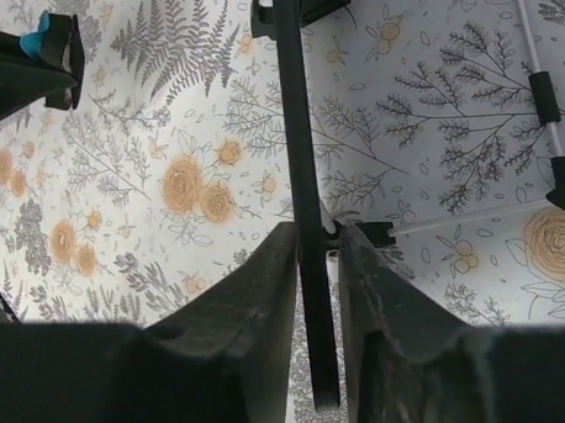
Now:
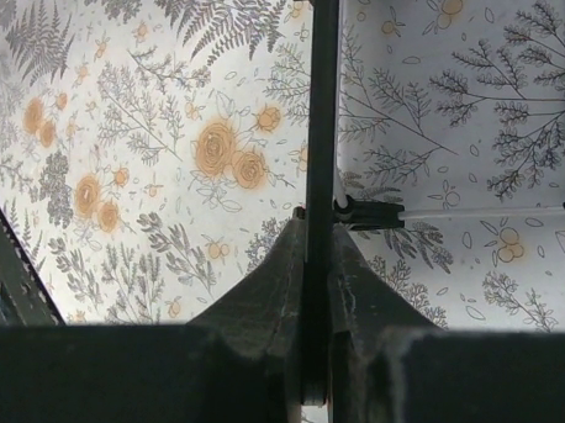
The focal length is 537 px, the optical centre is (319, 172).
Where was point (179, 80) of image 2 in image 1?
[141, 121]
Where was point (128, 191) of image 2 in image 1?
[103, 234]
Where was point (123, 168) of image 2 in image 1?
[96, 211]
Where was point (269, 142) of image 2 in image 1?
[232, 175]
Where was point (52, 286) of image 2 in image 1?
hidden
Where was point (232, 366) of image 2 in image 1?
on the gripper
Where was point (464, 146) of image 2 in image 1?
[414, 165]
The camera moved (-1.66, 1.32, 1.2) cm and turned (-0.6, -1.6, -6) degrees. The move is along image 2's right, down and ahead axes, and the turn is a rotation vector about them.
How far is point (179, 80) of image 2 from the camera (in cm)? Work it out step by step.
Same point in image 1: (141, 121)
Lens distortion: small
Without the rotation = (141, 121) rotated by (0.6, 1.6, 6) degrees = (164, 98)
Shift in y = 98 - 80 = 18 px
Pixels from centre = 98 - 172 = -74 px
Depth = (focal length * move down - pixels from centre * move ahead) / shift = (537 * 1.32 - (-74) * 1.2) / 18 = (708.84 - (-88.8)) / 18 = 797.64 / 18 = 44.3 cm
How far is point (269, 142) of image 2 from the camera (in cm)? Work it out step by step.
Same point in image 1: (232, 175)
Lens distortion: small
Without the rotation = (232, 175) rotated by (0.6, 1.6, 6) degrees = (248, 161)
Shift in x = 248 - 269 = -21 px
Pixels from centre = 248 - 319 = -71 px
Depth = (focal length * move right - pixels from centre * move ahead) / shift = (537 * (-1.66) - (-71) * 1.2) / (-21) = (-891.42 - (-85.2)) / (-21) = -806.22 / (-21) = 38.4 cm
